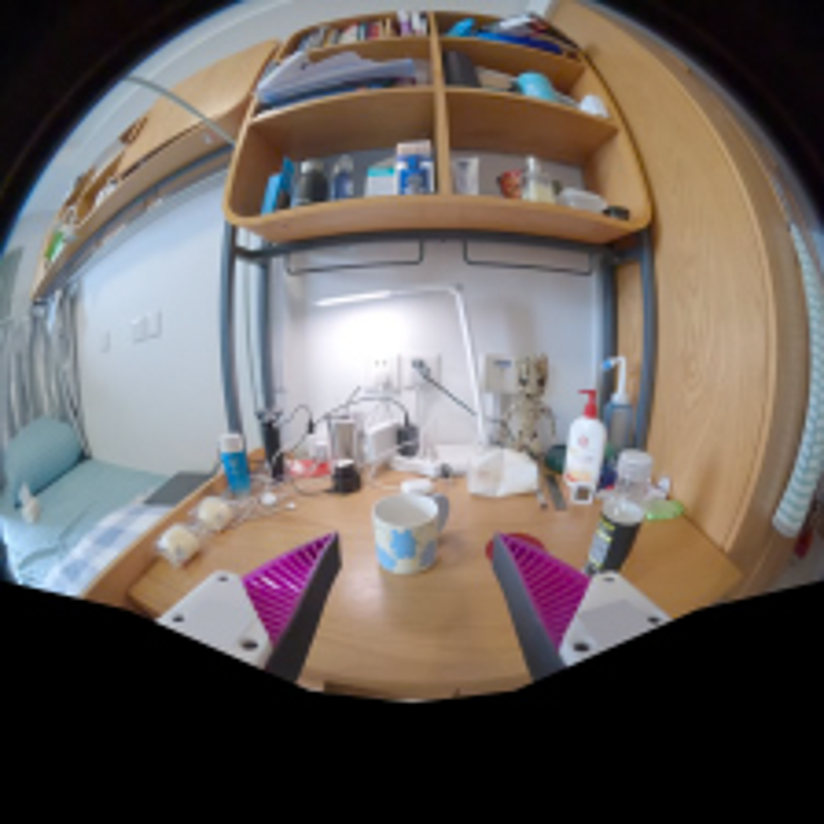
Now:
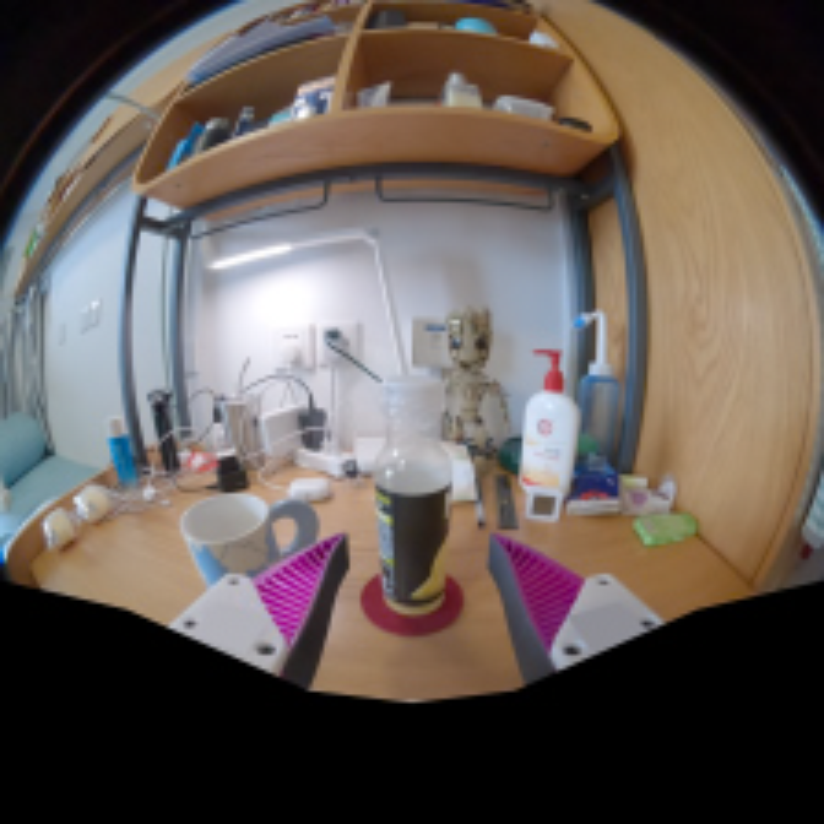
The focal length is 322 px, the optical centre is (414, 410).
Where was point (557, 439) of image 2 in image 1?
[591, 449]
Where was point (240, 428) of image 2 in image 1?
[352, 441]
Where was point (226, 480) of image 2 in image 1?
[346, 483]
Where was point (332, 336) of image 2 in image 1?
[418, 365]
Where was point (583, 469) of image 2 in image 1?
[606, 468]
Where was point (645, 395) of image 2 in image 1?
[651, 417]
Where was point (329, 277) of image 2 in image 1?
[413, 316]
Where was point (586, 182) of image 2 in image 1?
[618, 248]
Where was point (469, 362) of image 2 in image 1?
[532, 394]
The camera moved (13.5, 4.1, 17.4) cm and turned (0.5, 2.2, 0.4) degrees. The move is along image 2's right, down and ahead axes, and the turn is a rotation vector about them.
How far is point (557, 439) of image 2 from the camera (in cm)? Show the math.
Same point in image 1: (591, 449)
Lens distortion: too large to triangulate
Estimated depth: about 38.3 cm
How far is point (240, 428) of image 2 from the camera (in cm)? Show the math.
Same point in image 1: (352, 441)
Lens distortion: too large to triangulate
Estimated depth: about 48.0 cm
